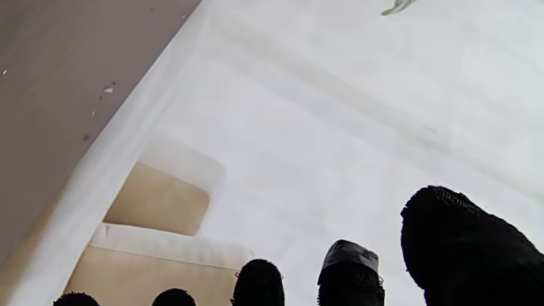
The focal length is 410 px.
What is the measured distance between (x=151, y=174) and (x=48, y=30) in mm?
300

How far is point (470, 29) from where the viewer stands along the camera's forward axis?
841mm

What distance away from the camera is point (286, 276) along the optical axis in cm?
54.9

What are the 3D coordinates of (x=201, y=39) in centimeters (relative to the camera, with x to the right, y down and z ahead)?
(-11.2, -18.1, 65.2)

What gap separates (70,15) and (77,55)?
2.11 inches

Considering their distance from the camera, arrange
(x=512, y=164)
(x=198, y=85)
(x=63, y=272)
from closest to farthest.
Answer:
1. (x=63, y=272)
2. (x=198, y=85)
3. (x=512, y=164)

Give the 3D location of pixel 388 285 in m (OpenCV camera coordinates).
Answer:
(0.159, 0.182, 0.585)

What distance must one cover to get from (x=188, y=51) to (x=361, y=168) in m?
0.32

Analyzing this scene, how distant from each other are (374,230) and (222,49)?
0.36 metres

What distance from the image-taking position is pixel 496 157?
737mm

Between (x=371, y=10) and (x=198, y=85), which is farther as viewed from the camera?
(x=371, y=10)

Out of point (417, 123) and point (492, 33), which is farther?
point (492, 33)

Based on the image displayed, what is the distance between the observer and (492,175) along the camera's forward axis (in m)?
0.72

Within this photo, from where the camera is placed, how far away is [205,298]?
0.51 m

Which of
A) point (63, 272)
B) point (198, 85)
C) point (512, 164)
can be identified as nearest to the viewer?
point (63, 272)

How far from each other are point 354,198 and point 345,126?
119 mm

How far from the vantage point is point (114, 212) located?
0.53m

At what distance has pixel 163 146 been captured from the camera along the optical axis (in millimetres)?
570

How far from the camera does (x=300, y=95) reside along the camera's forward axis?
667mm

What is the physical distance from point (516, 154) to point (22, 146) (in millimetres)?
758

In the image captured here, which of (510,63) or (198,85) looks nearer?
(198,85)

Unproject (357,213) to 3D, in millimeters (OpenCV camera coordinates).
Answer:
(122, 88, 615)

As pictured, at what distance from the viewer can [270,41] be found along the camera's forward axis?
689mm
